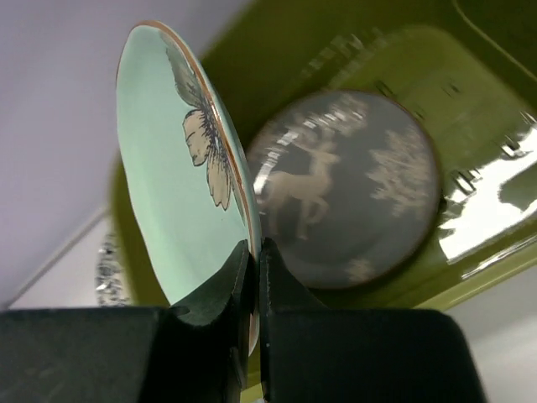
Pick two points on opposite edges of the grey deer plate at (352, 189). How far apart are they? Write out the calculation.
True span ≈ 20.8 cm
Edges: (326, 93), (368, 280)
Span in the image = sqrt((368 - 326)^2 + (280 - 93)^2) = 192 px
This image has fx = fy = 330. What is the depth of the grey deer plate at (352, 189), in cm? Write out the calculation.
Depth = focal length * true span / span in the image = 330 * 20.8 / 192 = 35.8 cm
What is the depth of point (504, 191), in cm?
28.9
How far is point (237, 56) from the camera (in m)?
0.317
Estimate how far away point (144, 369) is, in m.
0.030
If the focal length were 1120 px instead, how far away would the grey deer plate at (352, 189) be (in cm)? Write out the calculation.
Depth = focal length * true span / span in the image = 1120 * 20.8 / 192 = 121.3 cm
